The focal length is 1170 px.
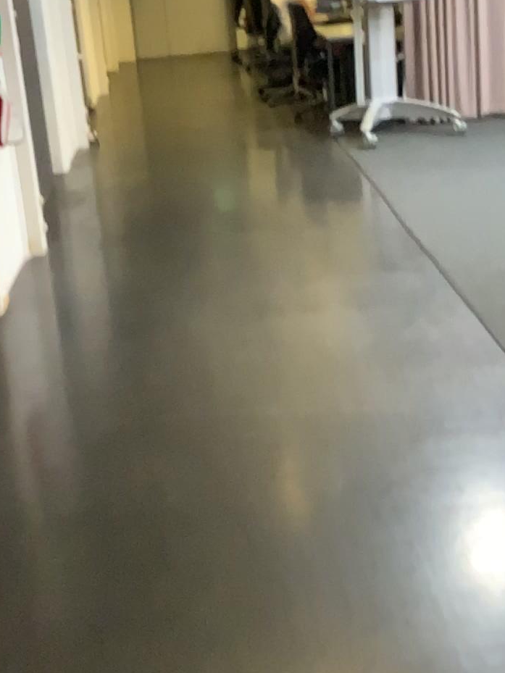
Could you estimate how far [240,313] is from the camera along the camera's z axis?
499 centimetres

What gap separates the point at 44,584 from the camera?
3.05 meters

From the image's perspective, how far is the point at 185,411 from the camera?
4.04 m

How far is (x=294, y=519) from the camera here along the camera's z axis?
3.25 metres

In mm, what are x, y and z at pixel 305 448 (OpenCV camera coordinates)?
(166, 351, 3679)

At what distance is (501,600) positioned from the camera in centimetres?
279

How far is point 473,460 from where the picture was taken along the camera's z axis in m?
3.51

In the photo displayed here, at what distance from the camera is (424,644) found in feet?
8.71

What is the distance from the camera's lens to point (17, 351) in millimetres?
4741

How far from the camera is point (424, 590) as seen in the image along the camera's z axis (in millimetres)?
2860
